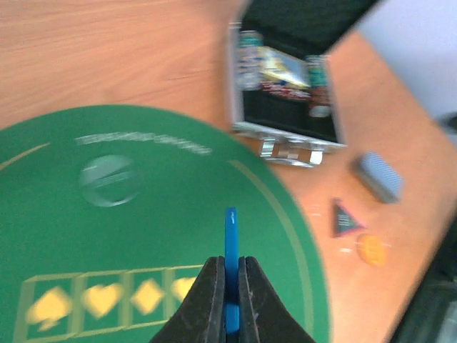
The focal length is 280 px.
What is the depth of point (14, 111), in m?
0.321
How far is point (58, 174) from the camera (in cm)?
31.2
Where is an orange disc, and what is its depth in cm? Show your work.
Position in the image: (372, 250)
Opposite edges: (372, 235), (372, 264)
Size in pixels = 264 - 235 = 29 px
Physical size ≈ 4.8 cm
Distance from the camera = focal length * physical size / size in pixels = 280 * 4.8 / 29 = 46.3 cm
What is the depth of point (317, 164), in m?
0.479
